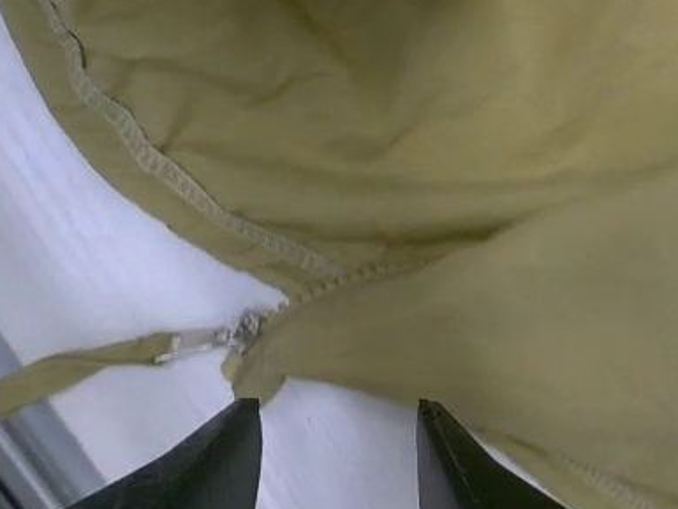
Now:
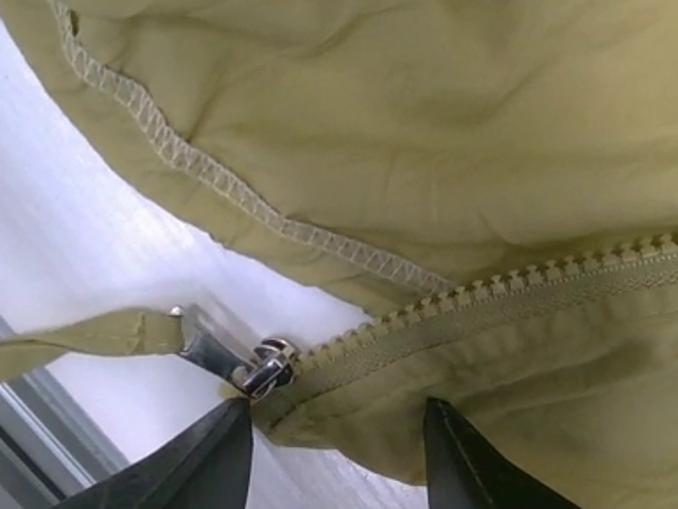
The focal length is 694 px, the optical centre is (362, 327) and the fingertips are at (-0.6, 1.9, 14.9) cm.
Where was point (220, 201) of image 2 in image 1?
[179, 200]
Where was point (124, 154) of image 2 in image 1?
[106, 158]
